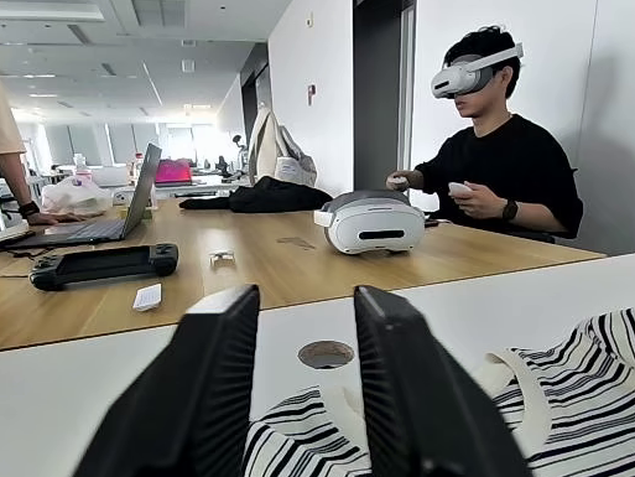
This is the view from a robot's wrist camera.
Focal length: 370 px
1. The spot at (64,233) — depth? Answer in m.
0.947
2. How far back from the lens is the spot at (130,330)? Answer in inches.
15.3
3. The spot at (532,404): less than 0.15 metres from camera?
No
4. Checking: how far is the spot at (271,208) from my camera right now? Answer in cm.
128.6
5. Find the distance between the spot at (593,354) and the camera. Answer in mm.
272
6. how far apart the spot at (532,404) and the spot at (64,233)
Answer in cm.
105.8
